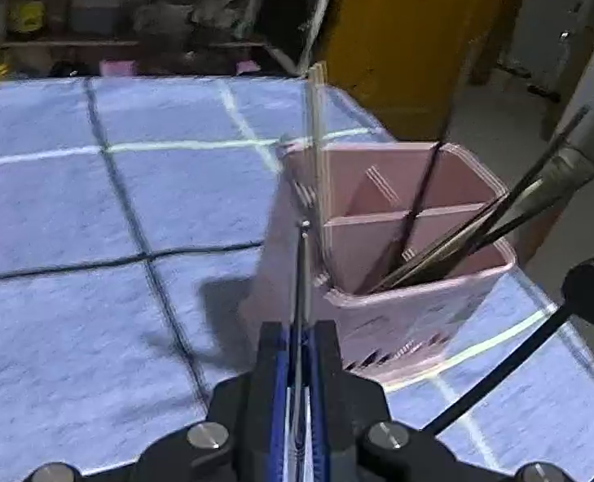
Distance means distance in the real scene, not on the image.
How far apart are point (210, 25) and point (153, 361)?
147.1cm

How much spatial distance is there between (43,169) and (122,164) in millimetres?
77

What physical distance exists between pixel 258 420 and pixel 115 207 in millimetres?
357

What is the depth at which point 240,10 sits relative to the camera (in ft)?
5.149

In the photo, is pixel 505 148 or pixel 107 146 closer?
pixel 107 146

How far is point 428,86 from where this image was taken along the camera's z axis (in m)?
1.975

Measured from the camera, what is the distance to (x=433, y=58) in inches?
73.71

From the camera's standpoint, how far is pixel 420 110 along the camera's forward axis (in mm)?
2049

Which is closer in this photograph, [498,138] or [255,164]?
[255,164]

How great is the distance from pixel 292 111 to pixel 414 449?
0.582 meters

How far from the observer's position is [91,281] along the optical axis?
0.344 m

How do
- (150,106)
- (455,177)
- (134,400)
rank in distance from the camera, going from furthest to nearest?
(150,106), (455,177), (134,400)

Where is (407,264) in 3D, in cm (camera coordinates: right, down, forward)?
(6.5, 1.4, 29.3)

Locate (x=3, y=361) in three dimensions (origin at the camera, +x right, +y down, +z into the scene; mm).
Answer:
(-187, 80, 276)

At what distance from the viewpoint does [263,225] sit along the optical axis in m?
0.445

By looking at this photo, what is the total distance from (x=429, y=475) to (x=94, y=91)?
0.559 m

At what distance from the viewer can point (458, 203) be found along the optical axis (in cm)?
35.3

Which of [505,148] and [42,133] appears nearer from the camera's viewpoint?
[42,133]

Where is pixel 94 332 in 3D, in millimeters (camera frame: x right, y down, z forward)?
(-136, 63, 316)

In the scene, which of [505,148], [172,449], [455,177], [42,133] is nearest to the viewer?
[172,449]

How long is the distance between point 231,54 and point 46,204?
50.01 inches

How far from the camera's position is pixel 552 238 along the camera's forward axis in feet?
4.043

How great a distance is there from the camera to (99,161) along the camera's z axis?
0.447 meters
